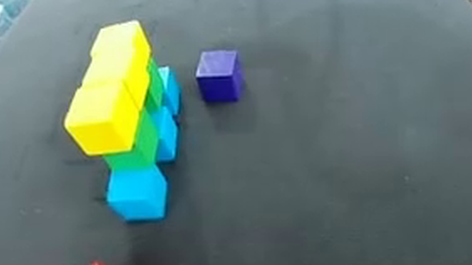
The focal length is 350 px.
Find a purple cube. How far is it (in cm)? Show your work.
Pixel: (220, 76)
Edges: (219, 51), (219, 103)
Apparent span = 103 − 51 = 52 px
Physical span ≈ 4.3 cm
Distance from the camera = focal length × physical span / apparent span = 350 × 4.3 / 52 = 28.9 cm
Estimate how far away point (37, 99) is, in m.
0.340
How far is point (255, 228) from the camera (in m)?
0.229
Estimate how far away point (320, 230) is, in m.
0.221
